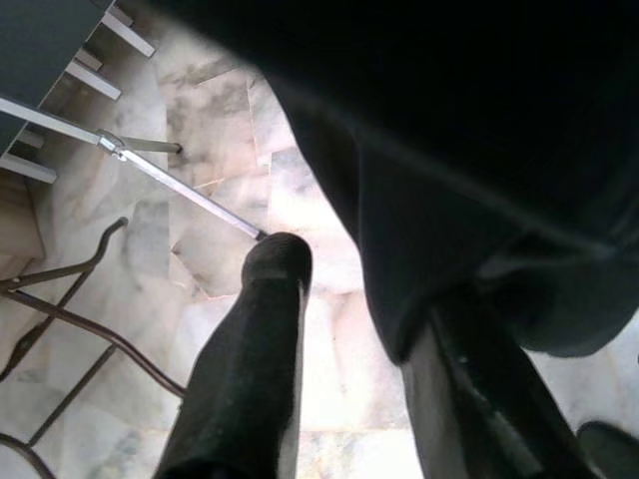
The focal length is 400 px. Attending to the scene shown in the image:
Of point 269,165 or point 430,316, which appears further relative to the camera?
point 269,165

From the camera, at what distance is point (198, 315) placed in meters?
0.933

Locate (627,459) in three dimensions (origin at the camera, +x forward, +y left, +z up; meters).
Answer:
(0.486, -0.384, -0.269)

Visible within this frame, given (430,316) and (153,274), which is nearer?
(430,316)

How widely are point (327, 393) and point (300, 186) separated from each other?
43.3cm

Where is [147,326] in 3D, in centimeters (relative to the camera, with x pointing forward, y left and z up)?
(100.8, 43.0, -21.8)

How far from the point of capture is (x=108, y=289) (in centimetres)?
111.9

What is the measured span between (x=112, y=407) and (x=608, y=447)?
40.94 inches

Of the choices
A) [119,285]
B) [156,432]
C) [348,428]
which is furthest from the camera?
[119,285]

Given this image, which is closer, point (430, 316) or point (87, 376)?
point (430, 316)

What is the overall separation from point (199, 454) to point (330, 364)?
2.410 ft

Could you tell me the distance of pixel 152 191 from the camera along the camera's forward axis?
3.659ft

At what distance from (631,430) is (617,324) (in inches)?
22.16

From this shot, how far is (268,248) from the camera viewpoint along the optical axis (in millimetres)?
98

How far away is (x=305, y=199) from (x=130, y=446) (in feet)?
2.374

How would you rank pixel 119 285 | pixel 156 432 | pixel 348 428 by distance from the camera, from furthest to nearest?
pixel 119 285 > pixel 156 432 > pixel 348 428

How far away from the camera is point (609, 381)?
54.2 centimetres

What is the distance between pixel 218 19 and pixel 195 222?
0.969 metres

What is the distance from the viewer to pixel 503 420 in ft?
0.198

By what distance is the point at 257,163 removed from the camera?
3.122ft

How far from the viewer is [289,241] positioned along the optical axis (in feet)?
0.331

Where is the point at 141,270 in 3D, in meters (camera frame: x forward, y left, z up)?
(1.063, 0.469, -0.080)

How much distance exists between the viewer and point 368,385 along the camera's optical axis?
2.386 ft
